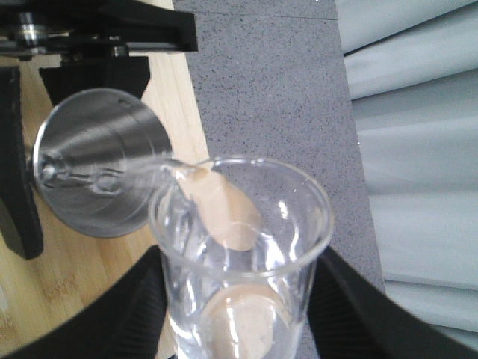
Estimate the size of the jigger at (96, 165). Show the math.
Physical size ≈ 4.4 cm
Edge pixels: (73, 228), (123, 92)
Apparent size = sqrt((123 - 73)^2 + (228 - 92)^2) = 145 px
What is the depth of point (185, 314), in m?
0.12
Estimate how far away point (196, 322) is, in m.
0.12
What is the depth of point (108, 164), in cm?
13.1
